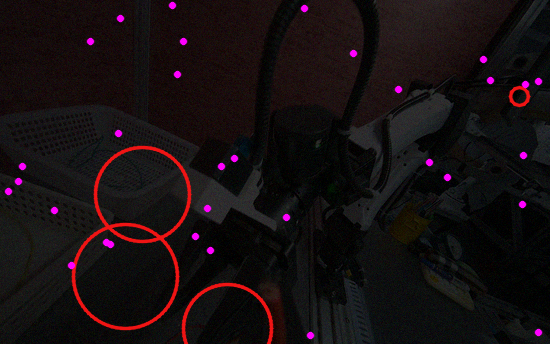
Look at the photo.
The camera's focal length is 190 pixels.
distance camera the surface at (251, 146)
14.8 cm
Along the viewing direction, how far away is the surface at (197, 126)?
76.1 cm
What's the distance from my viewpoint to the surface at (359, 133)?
29.9 cm
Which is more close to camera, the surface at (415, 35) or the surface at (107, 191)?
The surface at (107, 191)
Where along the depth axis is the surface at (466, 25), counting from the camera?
52.1 cm
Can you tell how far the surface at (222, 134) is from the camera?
75.8 cm
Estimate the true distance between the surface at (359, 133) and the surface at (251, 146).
21.6 cm
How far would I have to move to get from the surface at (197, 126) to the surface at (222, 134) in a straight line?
10.3 cm
